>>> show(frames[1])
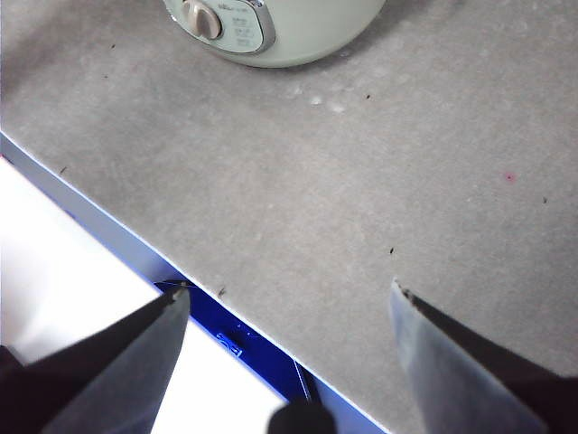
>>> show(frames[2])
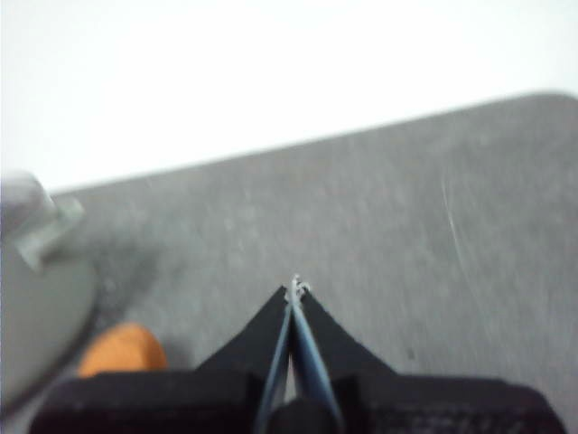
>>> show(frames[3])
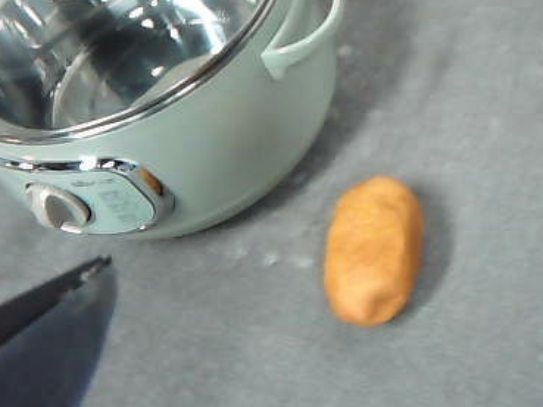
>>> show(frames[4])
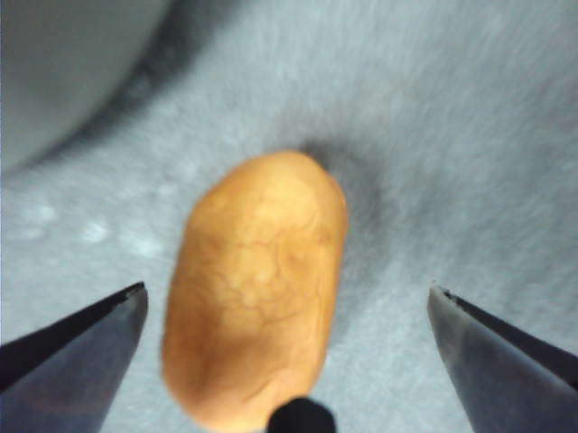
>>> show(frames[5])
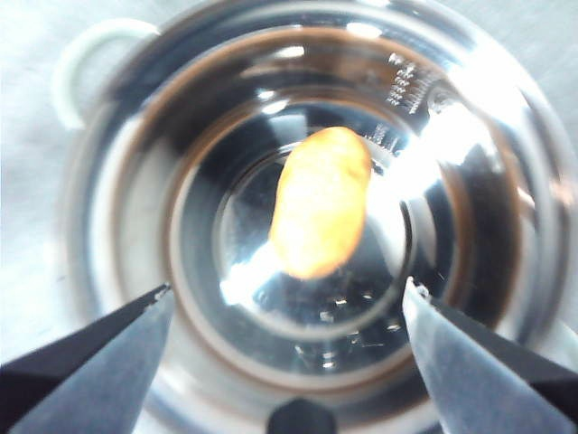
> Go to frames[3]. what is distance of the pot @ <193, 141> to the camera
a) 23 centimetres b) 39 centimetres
b)
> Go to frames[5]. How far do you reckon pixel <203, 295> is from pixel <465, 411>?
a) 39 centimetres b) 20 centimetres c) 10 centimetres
b)
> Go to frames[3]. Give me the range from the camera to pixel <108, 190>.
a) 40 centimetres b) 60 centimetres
a)
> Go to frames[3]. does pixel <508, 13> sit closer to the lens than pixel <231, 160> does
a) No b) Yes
a)
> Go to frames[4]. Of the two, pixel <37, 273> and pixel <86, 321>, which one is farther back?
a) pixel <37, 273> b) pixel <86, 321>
a)
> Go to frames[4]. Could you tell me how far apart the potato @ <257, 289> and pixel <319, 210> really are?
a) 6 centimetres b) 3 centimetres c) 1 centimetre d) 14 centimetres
b)
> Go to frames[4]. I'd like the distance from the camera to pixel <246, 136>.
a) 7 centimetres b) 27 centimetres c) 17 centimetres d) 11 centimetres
c)
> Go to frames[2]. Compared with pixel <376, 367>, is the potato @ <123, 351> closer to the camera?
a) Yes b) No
b)
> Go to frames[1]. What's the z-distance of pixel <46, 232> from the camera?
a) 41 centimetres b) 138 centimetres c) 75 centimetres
a)
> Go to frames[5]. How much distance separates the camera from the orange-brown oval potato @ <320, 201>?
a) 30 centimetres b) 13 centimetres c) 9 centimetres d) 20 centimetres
d)
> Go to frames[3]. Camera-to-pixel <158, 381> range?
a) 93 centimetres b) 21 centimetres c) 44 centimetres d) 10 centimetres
c)
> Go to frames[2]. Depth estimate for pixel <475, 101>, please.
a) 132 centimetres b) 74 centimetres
b)
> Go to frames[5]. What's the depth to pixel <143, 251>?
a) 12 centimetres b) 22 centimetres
b)
